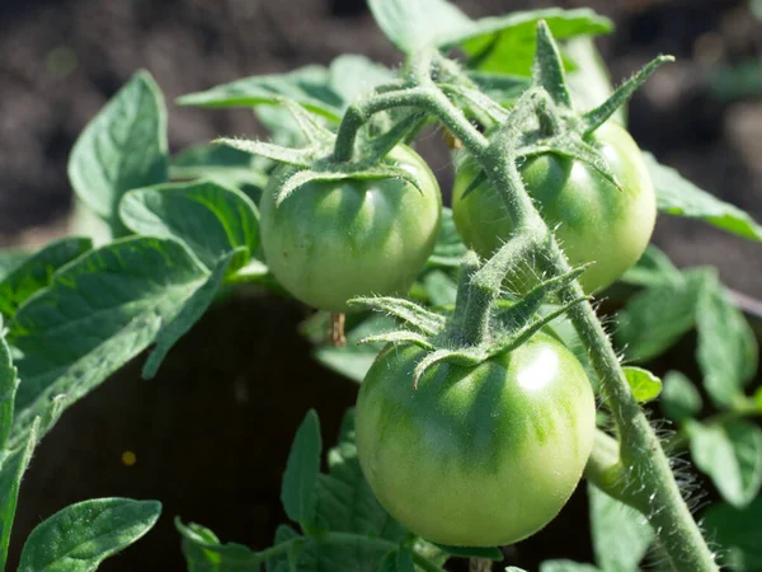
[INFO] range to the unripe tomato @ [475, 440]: 0.33 meters
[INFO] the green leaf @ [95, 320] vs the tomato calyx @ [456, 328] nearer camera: the tomato calyx
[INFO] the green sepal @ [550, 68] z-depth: 0.38 meters
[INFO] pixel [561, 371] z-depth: 0.34 meters
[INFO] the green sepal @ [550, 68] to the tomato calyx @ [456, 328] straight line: 0.08 meters
